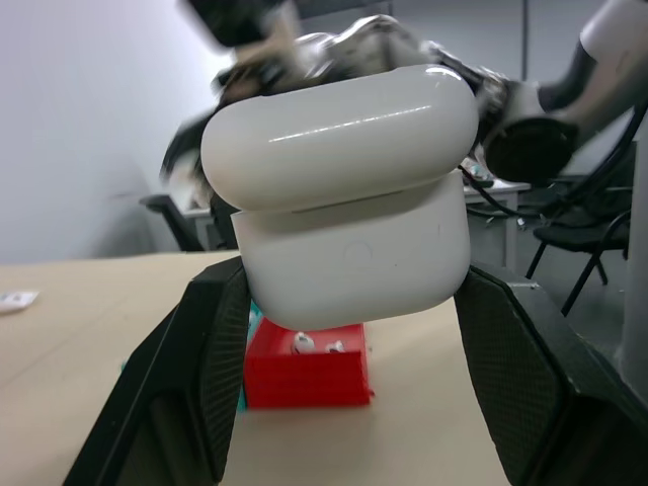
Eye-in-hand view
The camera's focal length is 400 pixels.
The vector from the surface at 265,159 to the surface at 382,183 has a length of 0.023 metres.
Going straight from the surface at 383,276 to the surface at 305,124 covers 0.035 metres.
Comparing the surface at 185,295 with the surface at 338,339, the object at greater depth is the surface at 338,339.
